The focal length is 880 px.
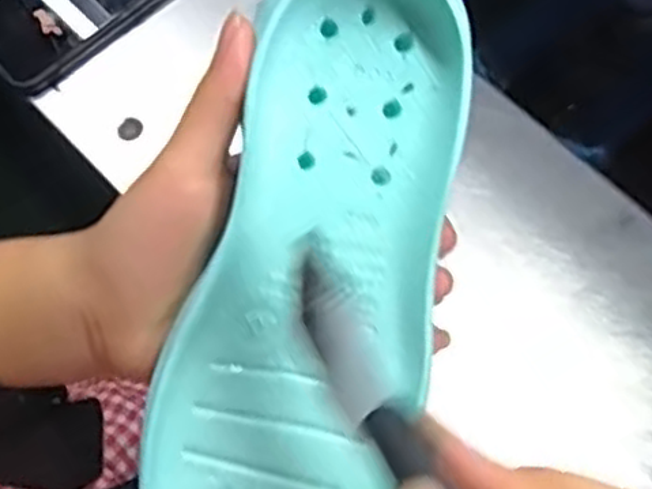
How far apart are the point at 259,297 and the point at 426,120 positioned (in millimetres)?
78

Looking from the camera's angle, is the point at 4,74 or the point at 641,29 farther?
the point at 641,29

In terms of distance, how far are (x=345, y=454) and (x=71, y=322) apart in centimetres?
9.9

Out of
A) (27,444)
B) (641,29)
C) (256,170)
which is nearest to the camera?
(256,170)

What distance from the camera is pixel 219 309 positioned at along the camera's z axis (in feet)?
0.933

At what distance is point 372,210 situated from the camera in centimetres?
28.5

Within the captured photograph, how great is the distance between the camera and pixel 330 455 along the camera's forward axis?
0.963 ft

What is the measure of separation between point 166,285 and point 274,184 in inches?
1.87

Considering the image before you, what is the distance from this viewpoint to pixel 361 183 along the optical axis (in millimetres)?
284

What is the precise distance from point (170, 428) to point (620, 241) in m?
0.402

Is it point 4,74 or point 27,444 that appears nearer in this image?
point 27,444

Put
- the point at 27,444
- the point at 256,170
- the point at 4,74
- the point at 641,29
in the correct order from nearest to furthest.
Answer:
the point at 256,170, the point at 27,444, the point at 4,74, the point at 641,29

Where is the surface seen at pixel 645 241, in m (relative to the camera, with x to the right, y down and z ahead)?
(0.206, -0.003, 0.603)

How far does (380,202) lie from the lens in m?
0.285

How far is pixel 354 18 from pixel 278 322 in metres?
0.100

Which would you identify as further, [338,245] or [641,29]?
[641,29]

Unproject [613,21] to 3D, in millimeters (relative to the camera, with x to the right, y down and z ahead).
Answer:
(218, -171, 691)

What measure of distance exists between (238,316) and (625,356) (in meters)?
0.373

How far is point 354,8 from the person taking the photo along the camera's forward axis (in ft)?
0.899

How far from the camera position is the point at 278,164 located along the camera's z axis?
280 mm

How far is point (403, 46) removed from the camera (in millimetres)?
277

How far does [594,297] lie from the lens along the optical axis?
1.948 feet

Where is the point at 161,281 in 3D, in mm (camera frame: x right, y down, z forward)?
(-53, 12, 281)
